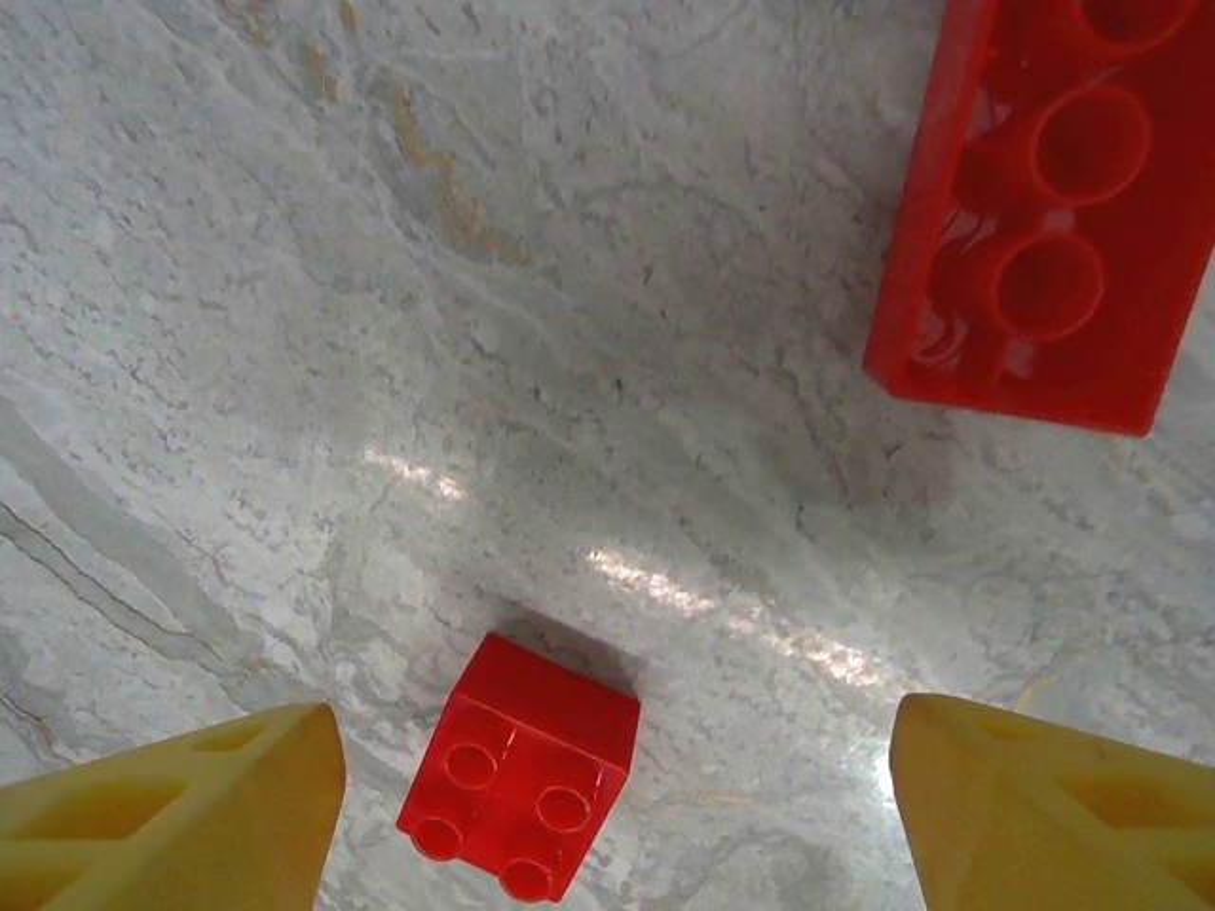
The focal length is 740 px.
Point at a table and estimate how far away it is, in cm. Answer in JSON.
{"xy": [475, 342], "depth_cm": 12.3}
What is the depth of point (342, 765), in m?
0.10
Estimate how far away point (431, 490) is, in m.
0.13
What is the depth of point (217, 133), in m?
0.12
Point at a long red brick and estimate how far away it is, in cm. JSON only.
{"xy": [1035, 209], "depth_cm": 8.8}
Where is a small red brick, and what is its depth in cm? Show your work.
Position in the image: (523, 788)
Opposite edges: (478, 868), (569, 670)
Size in the image = √((569 - 478)² + (868 - 670)²) = 218 px
True size ≈ 3.6 cm
Depth = focal length × true size / size in the image = 740 × 3.6 / 218 = 12.2 cm
